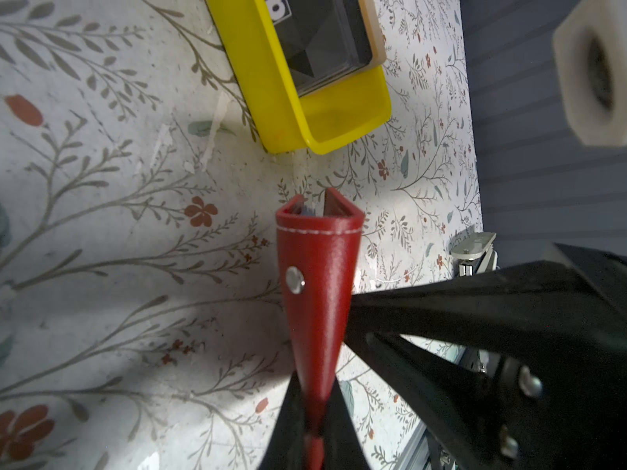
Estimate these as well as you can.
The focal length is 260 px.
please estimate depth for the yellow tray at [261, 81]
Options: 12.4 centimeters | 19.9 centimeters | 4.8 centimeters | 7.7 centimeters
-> 12.4 centimeters
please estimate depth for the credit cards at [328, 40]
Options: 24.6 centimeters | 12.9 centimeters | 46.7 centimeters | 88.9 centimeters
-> 12.9 centimeters
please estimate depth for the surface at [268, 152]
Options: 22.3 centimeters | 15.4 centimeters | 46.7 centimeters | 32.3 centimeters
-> 15.4 centimeters
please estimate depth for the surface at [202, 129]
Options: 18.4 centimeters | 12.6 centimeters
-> 12.6 centimeters
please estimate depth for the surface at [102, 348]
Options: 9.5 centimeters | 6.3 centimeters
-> 9.5 centimeters
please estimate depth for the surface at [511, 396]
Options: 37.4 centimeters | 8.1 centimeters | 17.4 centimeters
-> 8.1 centimeters
